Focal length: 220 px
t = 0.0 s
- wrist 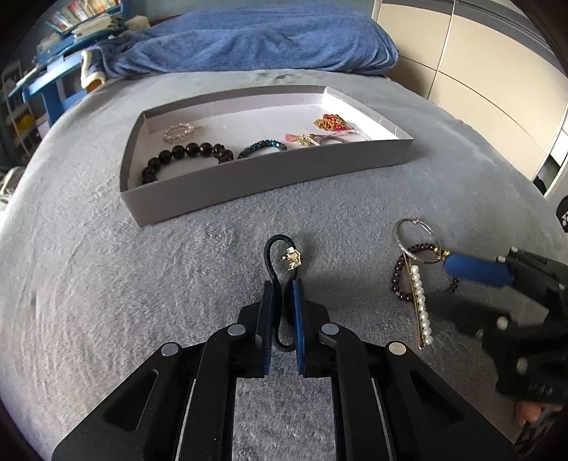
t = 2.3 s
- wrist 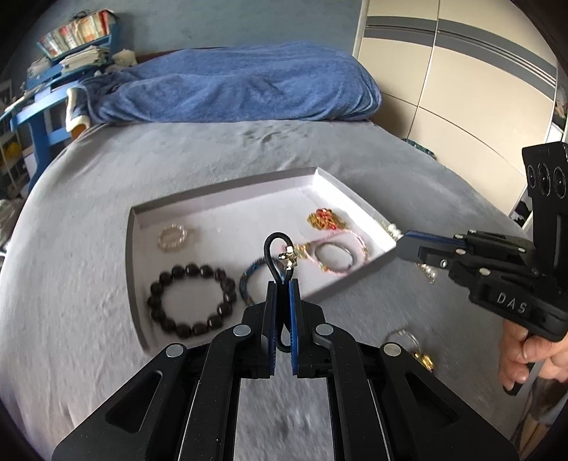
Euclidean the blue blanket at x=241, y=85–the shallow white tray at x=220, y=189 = 64.8 centimeters
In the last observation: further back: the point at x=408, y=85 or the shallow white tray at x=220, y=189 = the point at x=408, y=85
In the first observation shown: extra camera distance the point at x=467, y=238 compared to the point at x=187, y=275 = 4.2 centimeters
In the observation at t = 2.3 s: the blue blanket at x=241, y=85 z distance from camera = 68.0 centimeters
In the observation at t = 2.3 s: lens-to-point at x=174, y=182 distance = 33.3 centimeters
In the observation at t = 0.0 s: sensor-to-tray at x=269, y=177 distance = 15.9 centimeters
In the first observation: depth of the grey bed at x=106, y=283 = 10.7 centimeters
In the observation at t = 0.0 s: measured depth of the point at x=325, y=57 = 64.6 centimeters
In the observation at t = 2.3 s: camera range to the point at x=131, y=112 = 56.0 centimeters
